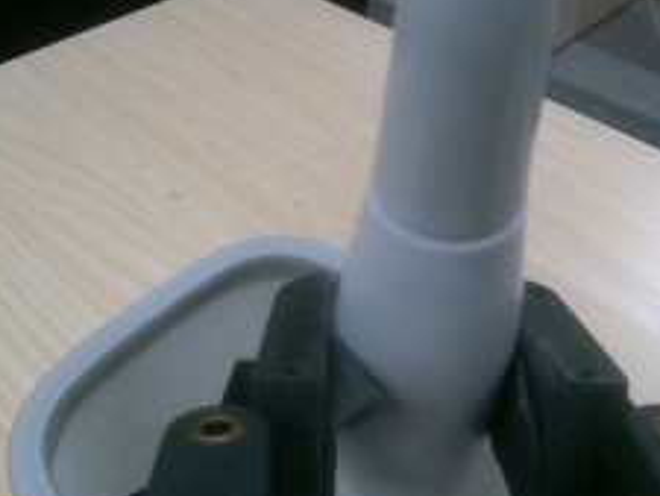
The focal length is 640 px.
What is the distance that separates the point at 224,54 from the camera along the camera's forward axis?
420 mm

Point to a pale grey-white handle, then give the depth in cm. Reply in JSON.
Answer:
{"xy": [453, 209], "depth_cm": 7.5}

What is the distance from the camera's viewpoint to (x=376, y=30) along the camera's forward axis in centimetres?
43.8

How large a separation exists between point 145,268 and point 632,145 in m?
0.261

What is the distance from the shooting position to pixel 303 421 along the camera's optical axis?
0.072 m

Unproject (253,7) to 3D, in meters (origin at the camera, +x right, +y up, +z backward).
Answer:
(-0.054, 0.172, -0.468)

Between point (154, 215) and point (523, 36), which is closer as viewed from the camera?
point (523, 36)

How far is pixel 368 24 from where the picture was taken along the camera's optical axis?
1.459 feet

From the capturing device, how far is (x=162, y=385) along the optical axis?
133 mm

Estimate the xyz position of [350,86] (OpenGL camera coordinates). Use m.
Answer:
(0.013, 0.097, -0.389)

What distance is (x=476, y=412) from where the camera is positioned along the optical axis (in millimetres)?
90

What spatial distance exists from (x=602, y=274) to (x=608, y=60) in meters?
1.631

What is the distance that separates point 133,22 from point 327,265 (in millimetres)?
383

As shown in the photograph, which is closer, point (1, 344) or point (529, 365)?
point (529, 365)

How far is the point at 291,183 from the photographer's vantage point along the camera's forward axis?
1.071 feet

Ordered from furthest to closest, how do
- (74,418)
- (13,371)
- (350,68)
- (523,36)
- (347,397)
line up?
1. (350,68)
2. (13,371)
3. (74,418)
4. (347,397)
5. (523,36)

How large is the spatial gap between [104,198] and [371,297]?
270mm

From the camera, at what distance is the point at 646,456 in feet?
0.205
